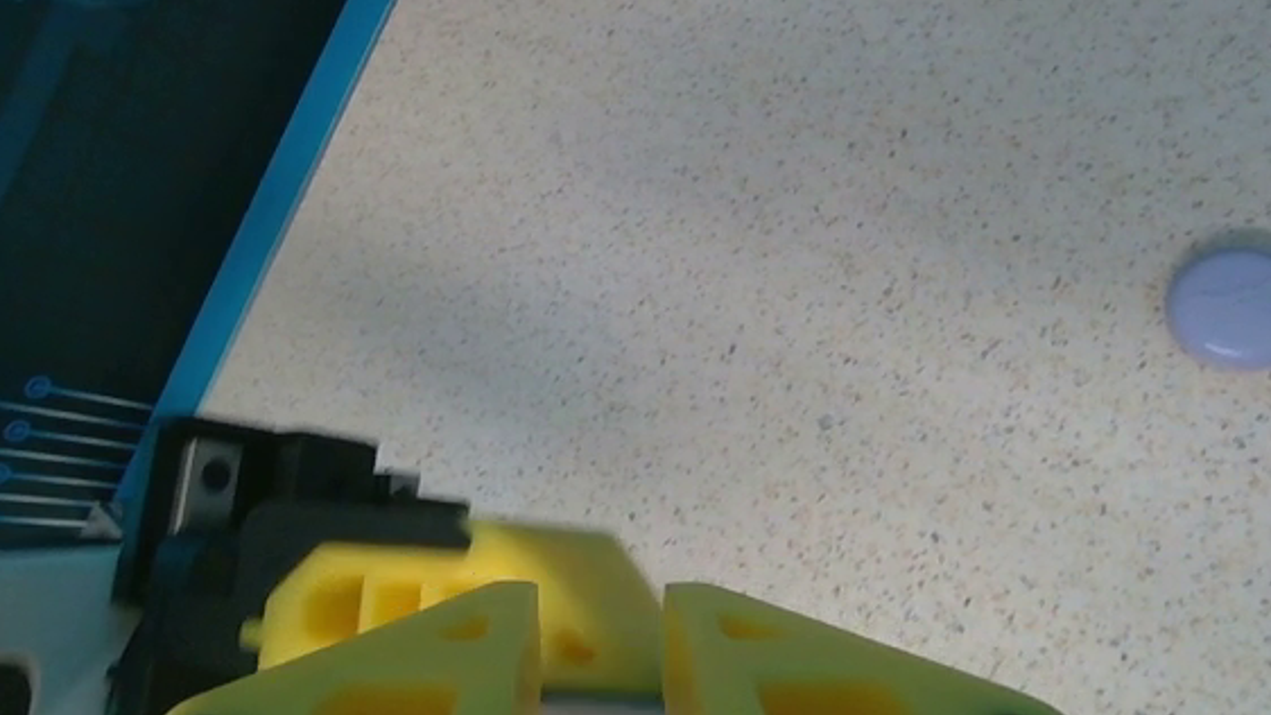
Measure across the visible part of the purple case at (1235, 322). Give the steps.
Physical size ≈ 4.9 cm
Edges: (1235, 247), (1235, 369)
Size in the image = 369 - 247 = 122 px
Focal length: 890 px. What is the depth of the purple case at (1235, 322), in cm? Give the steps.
Distance from the camera = focal length * physical size / size in the image = 890 * 4.9 / 122 = 35.7 cm
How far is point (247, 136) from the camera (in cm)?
73.6
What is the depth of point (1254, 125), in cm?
37.4
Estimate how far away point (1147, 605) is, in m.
0.349
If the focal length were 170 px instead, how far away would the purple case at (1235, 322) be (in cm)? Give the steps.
Distance from the camera = focal length * physical size / size in the image = 170 * 4.9 / 122 = 6.8 cm
